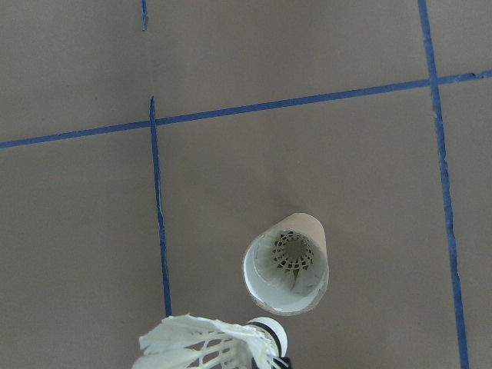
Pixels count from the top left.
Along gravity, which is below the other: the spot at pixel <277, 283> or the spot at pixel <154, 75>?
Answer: The spot at pixel <154, 75>
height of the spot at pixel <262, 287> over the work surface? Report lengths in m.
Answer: About 0.195 metres
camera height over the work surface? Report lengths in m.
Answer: About 0.504 metres
